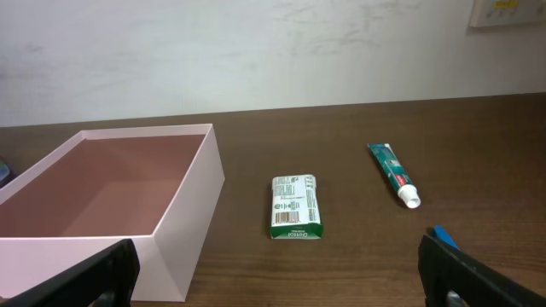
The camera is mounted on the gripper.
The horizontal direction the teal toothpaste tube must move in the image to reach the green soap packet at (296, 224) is left.
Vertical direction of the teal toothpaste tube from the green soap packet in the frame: up
